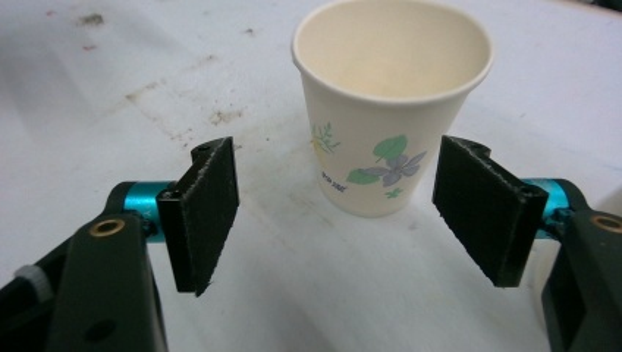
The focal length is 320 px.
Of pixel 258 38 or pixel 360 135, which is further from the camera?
pixel 258 38

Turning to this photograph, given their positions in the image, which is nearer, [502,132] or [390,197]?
[390,197]

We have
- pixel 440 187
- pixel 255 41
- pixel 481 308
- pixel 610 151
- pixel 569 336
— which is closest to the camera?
pixel 569 336

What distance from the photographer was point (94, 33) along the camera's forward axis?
0.288 meters

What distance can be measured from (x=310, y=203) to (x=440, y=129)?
77 mm

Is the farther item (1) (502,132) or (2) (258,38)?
(2) (258,38)

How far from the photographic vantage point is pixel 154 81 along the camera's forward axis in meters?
0.238

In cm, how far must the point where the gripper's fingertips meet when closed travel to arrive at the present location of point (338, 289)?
5.0

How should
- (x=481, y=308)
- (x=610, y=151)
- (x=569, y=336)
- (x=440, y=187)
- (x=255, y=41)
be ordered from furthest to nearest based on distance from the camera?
(x=255, y=41)
(x=610, y=151)
(x=481, y=308)
(x=440, y=187)
(x=569, y=336)

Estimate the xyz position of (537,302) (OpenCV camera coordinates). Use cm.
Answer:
(9.4, 5.3, 13.2)

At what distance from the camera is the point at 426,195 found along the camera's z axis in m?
0.168

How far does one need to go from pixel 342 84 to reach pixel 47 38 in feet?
0.961

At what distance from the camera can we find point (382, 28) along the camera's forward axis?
14.1 centimetres

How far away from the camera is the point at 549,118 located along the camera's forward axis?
20.4 cm

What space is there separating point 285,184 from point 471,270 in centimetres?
9.9

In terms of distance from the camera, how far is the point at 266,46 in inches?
10.54

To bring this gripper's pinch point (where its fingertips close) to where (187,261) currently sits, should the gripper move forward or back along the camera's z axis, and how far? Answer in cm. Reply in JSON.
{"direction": "back", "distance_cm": 3.8}

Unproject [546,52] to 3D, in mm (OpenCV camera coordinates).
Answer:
(189, -99, 254)

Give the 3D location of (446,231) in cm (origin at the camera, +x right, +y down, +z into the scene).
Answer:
(6.6, 2.7, 15.5)

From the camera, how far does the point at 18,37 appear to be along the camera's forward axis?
286mm

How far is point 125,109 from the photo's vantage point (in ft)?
0.715

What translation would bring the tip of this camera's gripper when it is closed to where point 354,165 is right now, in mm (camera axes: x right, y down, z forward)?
(8, -11, 14)

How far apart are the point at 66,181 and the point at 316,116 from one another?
0.153 meters

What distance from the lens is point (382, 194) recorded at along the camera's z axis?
140 mm

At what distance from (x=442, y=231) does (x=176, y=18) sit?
30.1 cm

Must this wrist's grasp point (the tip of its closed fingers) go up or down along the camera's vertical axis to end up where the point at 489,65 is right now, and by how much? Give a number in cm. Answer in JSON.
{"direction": "up", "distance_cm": 4.2}

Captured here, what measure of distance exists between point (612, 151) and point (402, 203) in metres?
0.137
